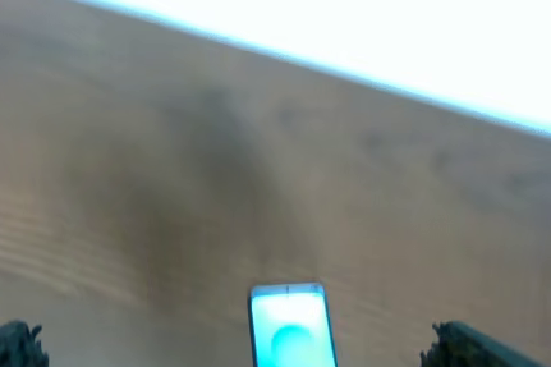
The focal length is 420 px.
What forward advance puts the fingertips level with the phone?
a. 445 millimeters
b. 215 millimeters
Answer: b.
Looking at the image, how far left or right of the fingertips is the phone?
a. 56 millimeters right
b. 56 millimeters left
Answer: a.
